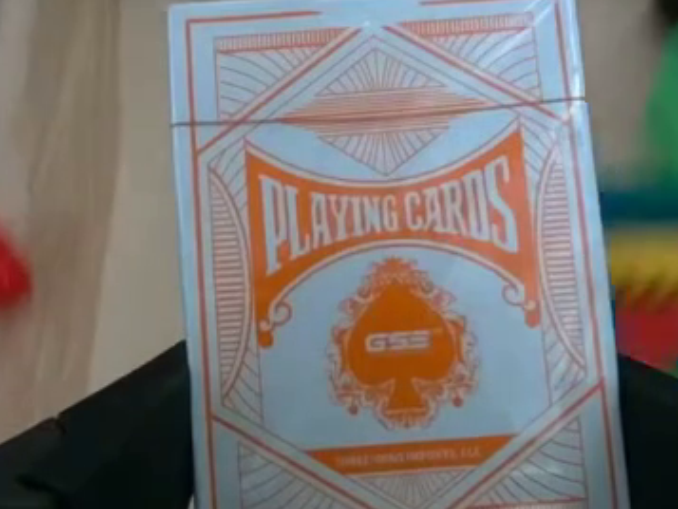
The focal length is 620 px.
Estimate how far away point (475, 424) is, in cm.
8.7
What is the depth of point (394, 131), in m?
0.092
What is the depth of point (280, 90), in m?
0.093
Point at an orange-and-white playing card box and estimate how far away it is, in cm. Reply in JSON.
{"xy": [399, 310], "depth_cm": 9.0}
